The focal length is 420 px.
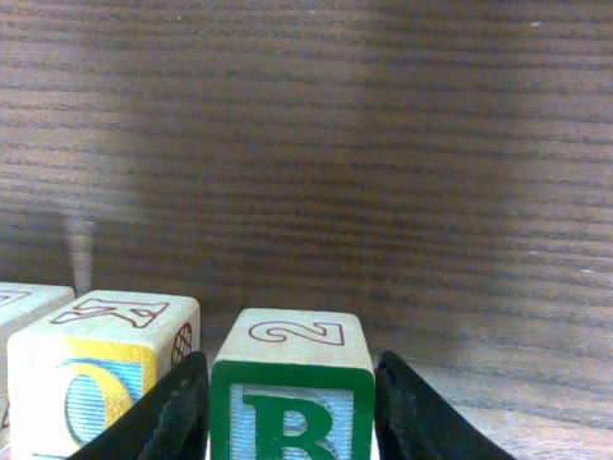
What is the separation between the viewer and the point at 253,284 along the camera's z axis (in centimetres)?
10.4

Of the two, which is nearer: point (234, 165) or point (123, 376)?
point (123, 376)

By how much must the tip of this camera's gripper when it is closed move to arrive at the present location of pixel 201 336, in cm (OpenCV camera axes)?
(-2.2, -0.6, 1.1)

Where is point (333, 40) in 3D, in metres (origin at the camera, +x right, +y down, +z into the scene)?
(0.006, -0.043, 0.095)

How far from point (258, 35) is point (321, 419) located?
0.273 feet

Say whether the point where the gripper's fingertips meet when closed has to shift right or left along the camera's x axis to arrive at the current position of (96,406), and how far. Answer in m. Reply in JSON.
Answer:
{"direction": "left", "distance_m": 0.035}

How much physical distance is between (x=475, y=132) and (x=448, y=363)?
0.057m

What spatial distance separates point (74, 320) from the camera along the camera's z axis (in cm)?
8.3

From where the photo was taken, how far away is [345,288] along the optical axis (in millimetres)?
103

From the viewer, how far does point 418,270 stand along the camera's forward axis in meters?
0.102

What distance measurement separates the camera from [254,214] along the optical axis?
0.101 metres

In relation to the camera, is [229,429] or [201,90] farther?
[201,90]

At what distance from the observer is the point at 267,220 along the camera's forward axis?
3.99 inches

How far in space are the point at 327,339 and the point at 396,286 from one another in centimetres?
2.5

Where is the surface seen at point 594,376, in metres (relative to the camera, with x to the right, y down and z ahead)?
(0.071, 0.036, 0.105)

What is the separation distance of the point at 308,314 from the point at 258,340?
0.019 metres

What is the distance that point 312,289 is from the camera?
104 mm

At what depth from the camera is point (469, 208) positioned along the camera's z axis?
0.100m

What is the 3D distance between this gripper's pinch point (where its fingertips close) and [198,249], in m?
0.037

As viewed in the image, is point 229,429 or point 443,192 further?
point 443,192

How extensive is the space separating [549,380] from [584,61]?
76 millimetres

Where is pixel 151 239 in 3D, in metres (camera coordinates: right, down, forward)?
(-0.039, 0.002, 0.103)

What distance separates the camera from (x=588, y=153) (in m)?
0.098

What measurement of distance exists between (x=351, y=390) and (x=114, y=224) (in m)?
0.070
